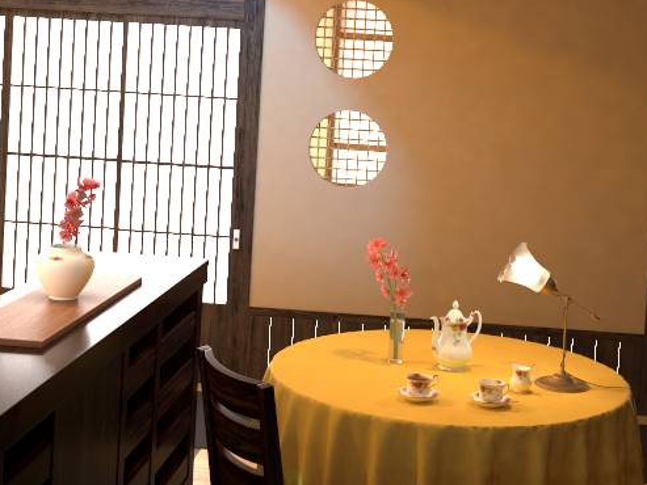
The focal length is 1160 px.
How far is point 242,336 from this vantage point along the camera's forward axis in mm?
6492

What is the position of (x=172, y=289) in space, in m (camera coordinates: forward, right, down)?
(4.23, -0.54, 0.16)

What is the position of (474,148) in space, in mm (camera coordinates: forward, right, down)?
(6200, 810, -502)

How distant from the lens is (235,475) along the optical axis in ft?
10.8

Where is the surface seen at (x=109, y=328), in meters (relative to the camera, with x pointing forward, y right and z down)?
(3.56, -0.63, 0.25)

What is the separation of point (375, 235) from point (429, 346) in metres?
1.72

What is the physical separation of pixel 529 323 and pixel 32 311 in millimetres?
3336

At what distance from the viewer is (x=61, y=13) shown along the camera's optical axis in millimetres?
6406

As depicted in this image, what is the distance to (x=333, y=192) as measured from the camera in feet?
20.8

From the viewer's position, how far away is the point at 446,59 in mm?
6146

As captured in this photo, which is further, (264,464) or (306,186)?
(306,186)

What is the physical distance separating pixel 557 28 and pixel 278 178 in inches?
67.1

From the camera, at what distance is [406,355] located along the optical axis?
4519 millimetres

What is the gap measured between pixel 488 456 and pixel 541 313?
2.71 m

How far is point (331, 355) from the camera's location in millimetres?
4468

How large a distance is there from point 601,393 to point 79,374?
1.86 metres

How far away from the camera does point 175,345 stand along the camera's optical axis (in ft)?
14.5

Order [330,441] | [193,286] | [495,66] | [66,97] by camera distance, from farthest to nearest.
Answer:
1. [66,97]
2. [495,66]
3. [193,286]
4. [330,441]

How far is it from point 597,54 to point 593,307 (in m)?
1.36

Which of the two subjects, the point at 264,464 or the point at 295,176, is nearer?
the point at 264,464

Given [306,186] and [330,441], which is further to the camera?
[306,186]

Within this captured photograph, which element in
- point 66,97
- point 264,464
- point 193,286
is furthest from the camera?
point 66,97

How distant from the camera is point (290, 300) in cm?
644
